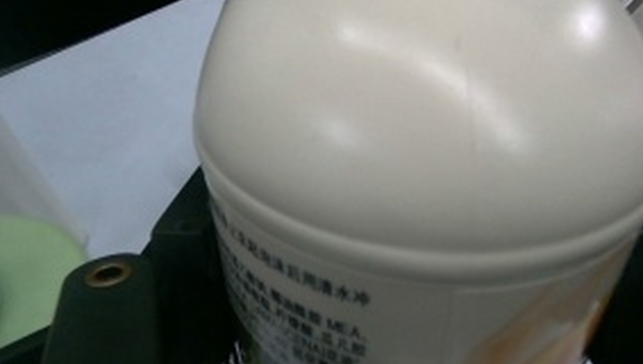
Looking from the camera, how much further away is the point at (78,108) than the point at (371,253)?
Around 41.0 cm
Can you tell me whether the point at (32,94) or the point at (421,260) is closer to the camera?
The point at (421,260)
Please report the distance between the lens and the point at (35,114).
Around 45.7 cm
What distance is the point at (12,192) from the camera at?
Around 29.7 cm
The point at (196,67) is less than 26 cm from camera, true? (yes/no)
No
